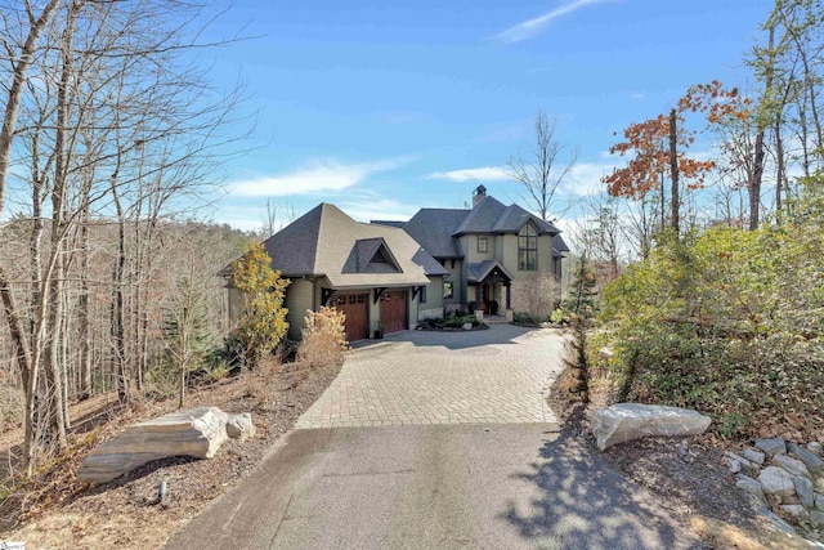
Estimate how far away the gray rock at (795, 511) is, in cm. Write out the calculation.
Edge pixels: (777, 507), (808, 513)
Real span ≈ 39.7 cm
Span in pixels = √((808 - 777)² + (513 - 507)²) = 32 px
Focal length ≈ 340 px
Depth = focal length · real span / span in pixels = 340 · 39.7 / 32 = 421.8 cm
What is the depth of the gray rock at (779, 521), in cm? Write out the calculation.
Edge pixels: (764, 512), (793, 534)
Real span ≈ 42.1 cm
Span in pixels = √((793 - 764)² + (534 - 512)²) = 36 px
Depth = focal length · real span / span in pixels = 340 · 42.1 / 36 = 397.6 cm
